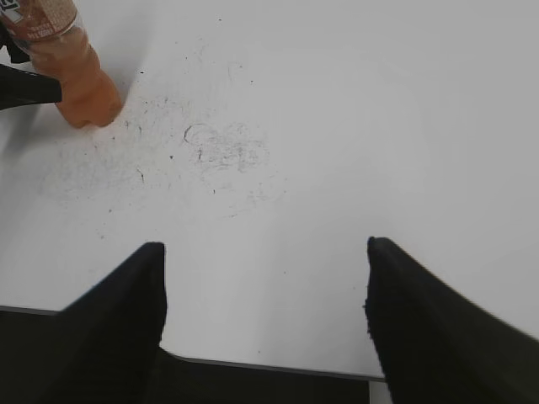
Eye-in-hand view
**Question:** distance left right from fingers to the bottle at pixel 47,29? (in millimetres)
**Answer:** 173 mm to the left

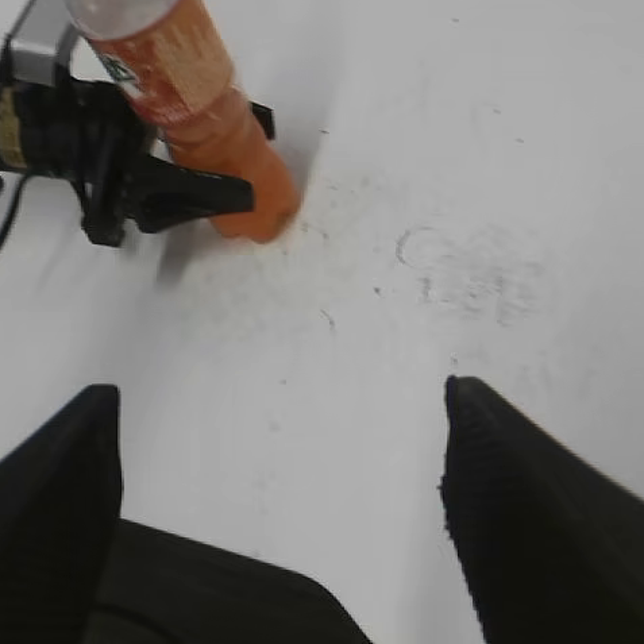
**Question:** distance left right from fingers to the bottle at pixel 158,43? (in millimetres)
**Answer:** 53 mm to the left

